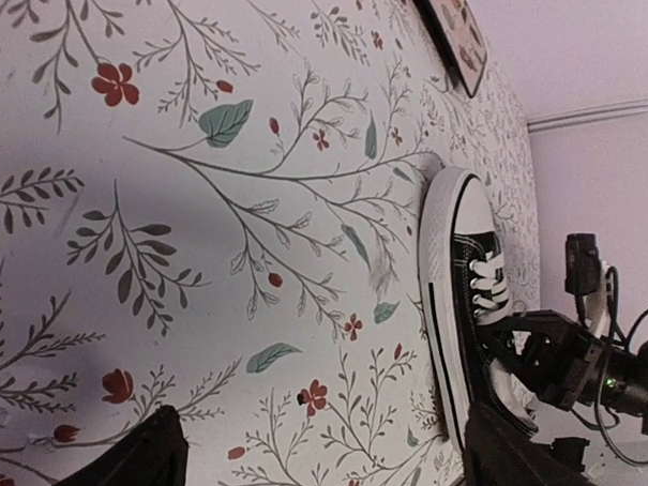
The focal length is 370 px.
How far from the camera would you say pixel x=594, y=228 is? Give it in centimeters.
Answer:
71.0
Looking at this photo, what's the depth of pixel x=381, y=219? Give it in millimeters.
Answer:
229
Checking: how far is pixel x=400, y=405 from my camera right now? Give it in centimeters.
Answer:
23.3
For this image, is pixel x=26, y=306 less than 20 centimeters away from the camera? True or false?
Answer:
true
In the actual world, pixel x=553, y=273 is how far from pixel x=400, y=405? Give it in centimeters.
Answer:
72.7
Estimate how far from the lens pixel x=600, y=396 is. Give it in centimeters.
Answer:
23.8
